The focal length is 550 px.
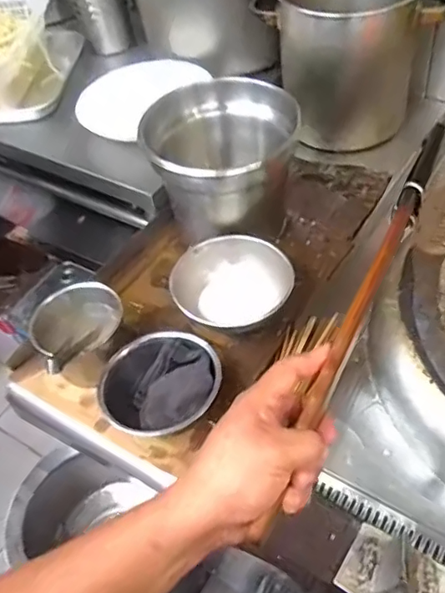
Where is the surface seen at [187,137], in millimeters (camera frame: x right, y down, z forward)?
(-53, -249, 878)

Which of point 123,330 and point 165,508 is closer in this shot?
point 165,508

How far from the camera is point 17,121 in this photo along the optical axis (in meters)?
1.160

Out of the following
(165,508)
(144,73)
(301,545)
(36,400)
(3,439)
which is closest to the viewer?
(165,508)

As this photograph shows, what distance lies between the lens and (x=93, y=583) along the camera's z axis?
0.338 metres

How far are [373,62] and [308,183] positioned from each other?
0.768 ft

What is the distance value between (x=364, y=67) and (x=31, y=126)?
2.234 ft

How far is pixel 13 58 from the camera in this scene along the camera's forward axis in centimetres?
108.9

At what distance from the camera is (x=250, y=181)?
80.6cm

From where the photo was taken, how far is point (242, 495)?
0.346m

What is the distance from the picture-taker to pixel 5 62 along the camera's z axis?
1.118 metres

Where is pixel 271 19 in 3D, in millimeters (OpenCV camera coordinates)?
(86, -474, 956)

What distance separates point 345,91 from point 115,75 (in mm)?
461

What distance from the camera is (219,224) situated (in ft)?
2.827

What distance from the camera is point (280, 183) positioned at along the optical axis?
0.829 m

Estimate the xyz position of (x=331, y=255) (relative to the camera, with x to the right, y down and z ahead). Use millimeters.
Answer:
(176, -66, 885)

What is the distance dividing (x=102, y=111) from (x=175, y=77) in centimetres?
19.2

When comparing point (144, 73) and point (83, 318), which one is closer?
point (83, 318)

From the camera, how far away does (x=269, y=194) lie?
2.732ft

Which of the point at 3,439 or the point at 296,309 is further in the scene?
the point at 3,439

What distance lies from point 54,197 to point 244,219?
1025 millimetres

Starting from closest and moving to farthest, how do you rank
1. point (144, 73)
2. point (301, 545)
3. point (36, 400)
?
point (301, 545)
point (36, 400)
point (144, 73)

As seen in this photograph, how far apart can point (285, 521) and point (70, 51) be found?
1.188m
